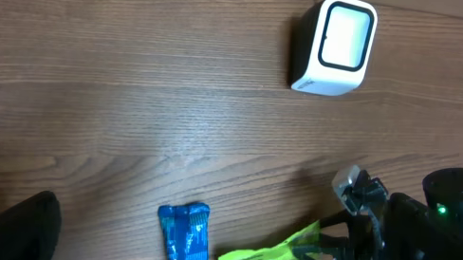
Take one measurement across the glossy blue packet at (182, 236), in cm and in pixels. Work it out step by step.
Physical size ≈ 5.0 cm
Endpoints: (164, 236), (207, 236)
Size in the image = 207 − 164 = 43 px
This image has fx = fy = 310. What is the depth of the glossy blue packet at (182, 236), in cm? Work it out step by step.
Depth = focal length × physical size ÷ size in the image = 310 × 5.0 ÷ 43 = 36.0 cm
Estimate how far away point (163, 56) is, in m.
0.415
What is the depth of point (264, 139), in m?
0.437
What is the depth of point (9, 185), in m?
0.344
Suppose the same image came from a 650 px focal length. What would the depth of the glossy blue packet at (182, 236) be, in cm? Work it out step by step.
Depth = focal length × physical size ÷ size in the image = 650 × 5.0 ÷ 43 = 75.6 cm
